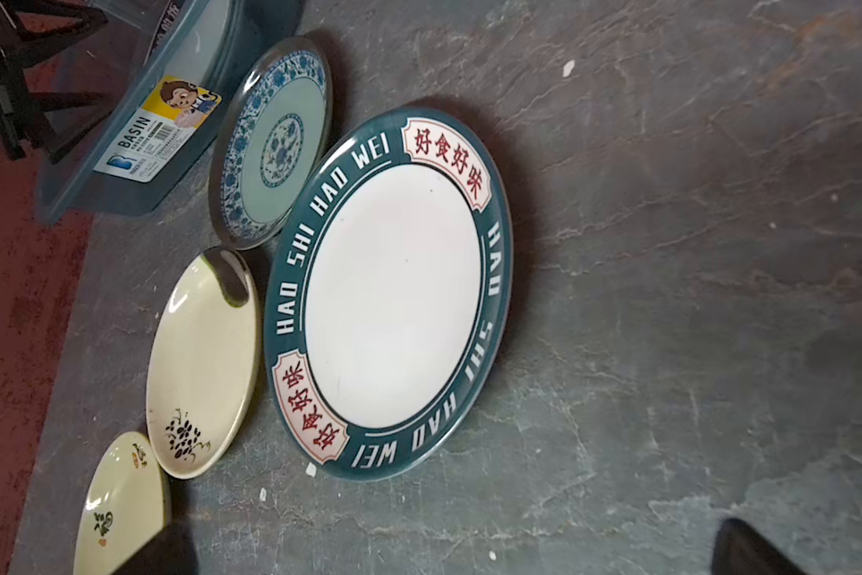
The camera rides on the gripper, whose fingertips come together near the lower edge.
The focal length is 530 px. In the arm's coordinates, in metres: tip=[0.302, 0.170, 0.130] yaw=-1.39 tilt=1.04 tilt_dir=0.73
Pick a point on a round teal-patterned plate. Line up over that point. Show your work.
Round teal-patterned plate: pixel (388, 293)
Spot straight below the gripper: (669, 513)
Error right in the image ≈ -0.134 m
Error up in the image ≈ 0.098 m
Image right, in the arm's axes = (cos(yaw), sin(yaw)) = (cos(-1.39), sin(-1.39)) = (0.180, -0.984)
Image up, in the arm's axes = (-sin(yaw), cos(yaw)) = (0.984, 0.180)
Move = error right · image right + error up · image up = -0.134 · (0.180, -0.984) + 0.098 · (0.984, 0.180) = (0.072, 0.149) m
New position = tip + move = (0.302, 0.170) + (0.072, 0.149) = (0.374, 0.319) m
Length of the move = √(0.072² + 0.149²) = 0.165 m
Lined up before moving (within 0.02 m)? 0.165 ≥ 0.02, so no
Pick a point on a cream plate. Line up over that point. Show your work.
Cream plate: pixel (206, 349)
Spot straight below the gripper: (669, 513)
Error right in the image ≈ -0.329 m
Error up in the image ≈ 0.094 m
Image right, in the arm's axes = (cos(yaw), sin(yaw)) = (cos(-1.39), sin(-1.39)) = (0.180, -0.984)
Image up, in the arm's axes = (-sin(yaw), cos(yaw)) = (0.984, 0.180)
Move = error right · image right + error up · image up = -0.329 · (0.180, -0.984) + 0.094 · (0.984, 0.180) = (0.033, 0.341) m
New position = tip + move = (0.302, 0.170) + (0.033, 0.341) = (0.335, 0.511) m
Length of the move = √(0.033² + 0.341²) = 0.343 m
Lined up before moving (within 0.02 m)? 0.343 ≥ 0.02, so no
